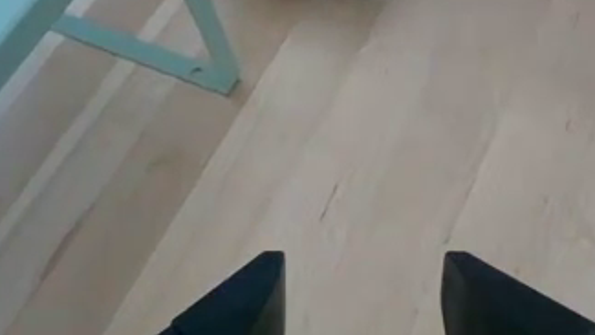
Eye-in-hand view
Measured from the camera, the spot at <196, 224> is 13 inches away.
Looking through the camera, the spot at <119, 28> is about 16 inches away.
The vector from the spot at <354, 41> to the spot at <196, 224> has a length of 6 inches.
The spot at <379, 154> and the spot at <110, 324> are 7 inches apart.
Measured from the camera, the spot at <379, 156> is 13 inches away.
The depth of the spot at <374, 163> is 13 inches.
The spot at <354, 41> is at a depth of 15 inches.
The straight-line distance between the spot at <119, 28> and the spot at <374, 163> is 8 inches.
